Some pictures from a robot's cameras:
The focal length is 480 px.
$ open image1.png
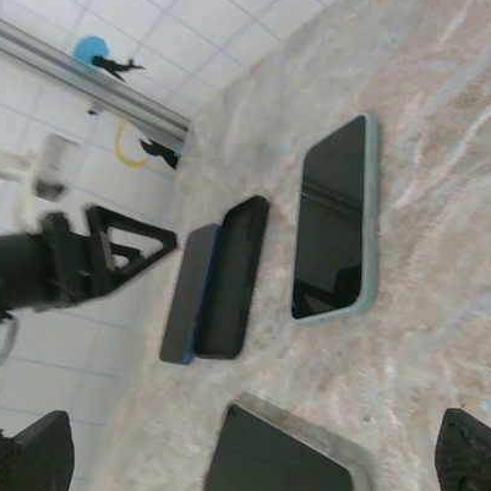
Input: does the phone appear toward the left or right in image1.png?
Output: right
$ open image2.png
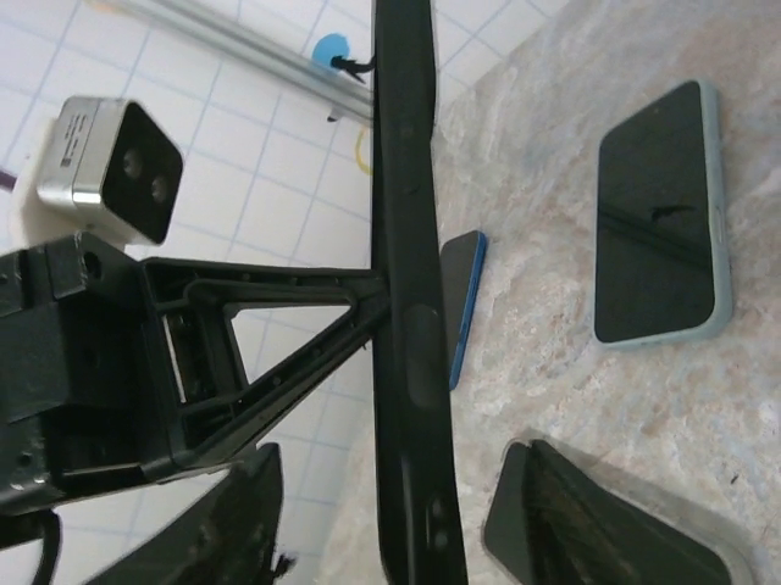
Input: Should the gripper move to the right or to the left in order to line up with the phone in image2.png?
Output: right
